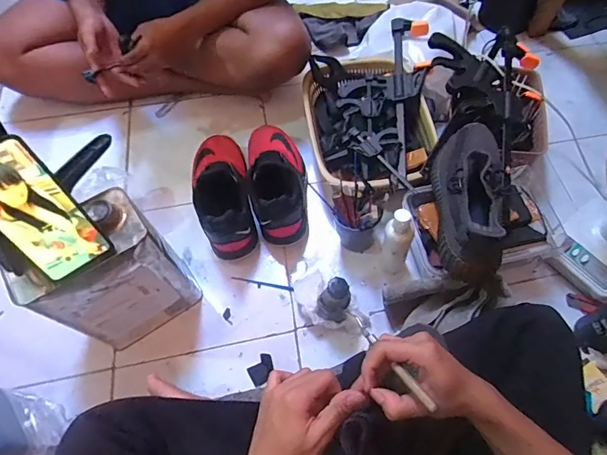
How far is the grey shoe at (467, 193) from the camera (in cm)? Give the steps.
Opposite edges: (466, 124), (475, 284)
Real size across the line of sight ≈ 25.9 cm
Size in pixels = sqrt((475 - 466)^2 + (284 - 124)^2) = 160 px
Focal length ≈ 410 px
Depth = focal length * real size / size in pixels = 410 * 25.9 / 160 = 66.4 cm
